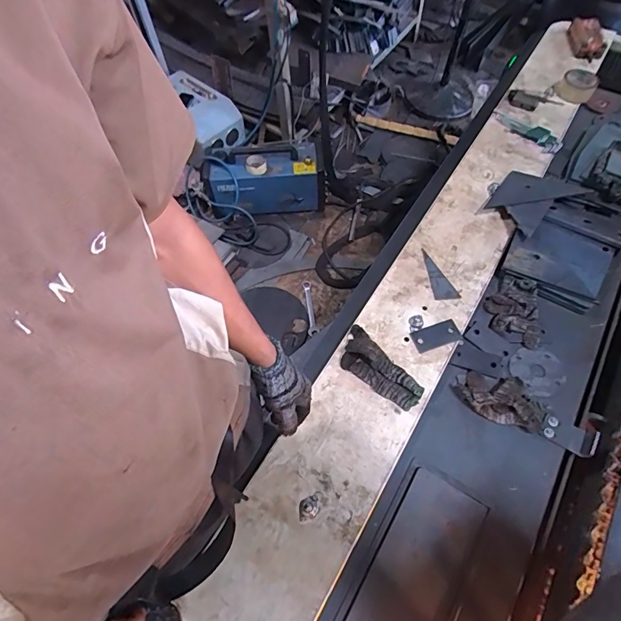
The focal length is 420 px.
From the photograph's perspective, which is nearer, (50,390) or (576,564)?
(50,390)

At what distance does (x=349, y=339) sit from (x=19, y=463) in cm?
68.6

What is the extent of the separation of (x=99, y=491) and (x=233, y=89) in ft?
8.180

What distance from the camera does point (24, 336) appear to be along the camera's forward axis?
0.723 feet

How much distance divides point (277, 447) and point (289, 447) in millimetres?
22

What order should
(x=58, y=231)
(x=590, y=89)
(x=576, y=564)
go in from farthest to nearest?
(x=590, y=89) → (x=576, y=564) → (x=58, y=231)

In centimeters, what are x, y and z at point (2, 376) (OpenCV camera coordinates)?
(-16.2, 3.5, 22.0)

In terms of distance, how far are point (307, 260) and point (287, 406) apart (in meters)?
1.589

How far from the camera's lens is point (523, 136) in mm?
1219

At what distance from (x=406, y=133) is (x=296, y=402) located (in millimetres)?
2371

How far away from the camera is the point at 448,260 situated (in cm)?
99.6

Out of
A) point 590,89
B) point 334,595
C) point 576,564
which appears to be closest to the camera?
point 334,595

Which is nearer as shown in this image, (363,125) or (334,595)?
(334,595)

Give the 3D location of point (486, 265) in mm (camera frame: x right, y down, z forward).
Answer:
(410, -106, 974)

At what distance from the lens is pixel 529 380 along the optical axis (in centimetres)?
84.9

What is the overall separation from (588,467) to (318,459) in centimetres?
50.8

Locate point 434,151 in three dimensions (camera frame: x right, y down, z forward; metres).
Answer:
(0.718, -0.920, 2.421)

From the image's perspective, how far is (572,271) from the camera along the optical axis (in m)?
0.939

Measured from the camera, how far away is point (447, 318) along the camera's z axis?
35.84 inches

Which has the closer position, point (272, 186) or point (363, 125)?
point (272, 186)

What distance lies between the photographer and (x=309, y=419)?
2.642ft

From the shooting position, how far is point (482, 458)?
30.65 inches

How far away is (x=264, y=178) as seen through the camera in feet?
6.892
